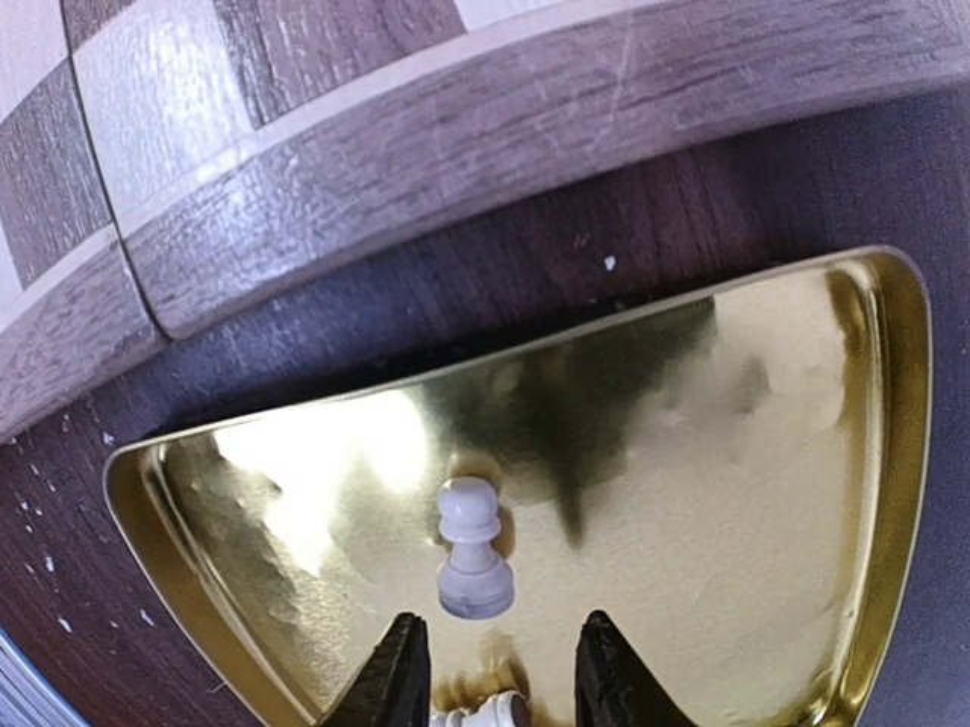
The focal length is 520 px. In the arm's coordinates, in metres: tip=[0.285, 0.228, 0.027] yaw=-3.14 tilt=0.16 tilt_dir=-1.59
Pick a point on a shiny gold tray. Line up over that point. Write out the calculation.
Shiny gold tray: pixel (705, 455)
Spot straight below the gripper: (500, 626)
Error right in the image ≈ 0.042 m
Error up in the image ≈ 0.032 m
Image right, in the arm's axes = (cos(yaw), sin(yaw)) = (cos(-3.14), sin(-3.14)) = (-1.000, -0.002)
Image up, in the arm's axes = (-sin(yaw), cos(yaw)) = (0.002, -1.000)
Move = error right × image right + error up × image up = 0.042 × (-1.000, -0.002) + 0.032 × (0.002, -1.000) = (-0.042, -0.032) m
Target = tip + move = (0.285, 0.228) + (-0.042, -0.032) = (0.243, 0.196) m
Distance to move = √((-0.042)² + (-0.032)²) = 0.053 m
Lined up to begin with (within 0.02 m)? 0.053 ≥ 0.02, so no
